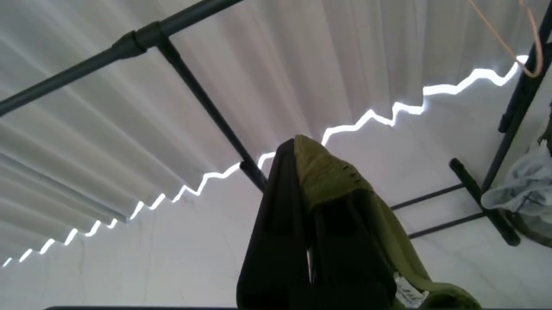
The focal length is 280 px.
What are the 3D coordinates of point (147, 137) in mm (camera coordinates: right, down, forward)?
(-657, -93, 1414)

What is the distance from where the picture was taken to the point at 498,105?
135.0 cm

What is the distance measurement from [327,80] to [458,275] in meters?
0.97

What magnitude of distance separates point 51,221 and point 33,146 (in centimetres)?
62.8

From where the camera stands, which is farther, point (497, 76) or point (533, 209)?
point (497, 76)

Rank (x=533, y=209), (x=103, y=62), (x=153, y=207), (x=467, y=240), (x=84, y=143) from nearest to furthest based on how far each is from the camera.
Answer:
(x=103, y=62) → (x=533, y=209) → (x=467, y=240) → (x=84, y=143) → (x=153, y=207)

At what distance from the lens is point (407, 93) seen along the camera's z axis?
4.737ft

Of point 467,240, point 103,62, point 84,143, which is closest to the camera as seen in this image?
point 103,62

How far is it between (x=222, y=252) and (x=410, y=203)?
0.95 meters

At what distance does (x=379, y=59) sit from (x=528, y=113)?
73.4 cm

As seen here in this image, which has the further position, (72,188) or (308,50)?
(72,188)

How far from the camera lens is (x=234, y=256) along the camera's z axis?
140.3cm

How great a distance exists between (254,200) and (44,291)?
144.6 centimetres

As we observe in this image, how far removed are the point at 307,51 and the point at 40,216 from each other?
1.80 metres

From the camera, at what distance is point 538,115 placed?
1256 millimetres

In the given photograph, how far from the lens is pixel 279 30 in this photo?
1.10 metres

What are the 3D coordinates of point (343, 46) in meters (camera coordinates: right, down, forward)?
(0.295, -0.475, 1.199)

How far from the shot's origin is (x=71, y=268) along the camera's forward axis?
1.71 metres

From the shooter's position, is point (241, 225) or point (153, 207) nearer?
point (241, 225)

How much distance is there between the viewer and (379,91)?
139.7 cm

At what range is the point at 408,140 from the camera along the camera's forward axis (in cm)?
140.9

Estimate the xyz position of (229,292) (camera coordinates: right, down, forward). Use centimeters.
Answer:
(-21.6, 65.0, 130.8)

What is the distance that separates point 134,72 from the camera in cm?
114.7
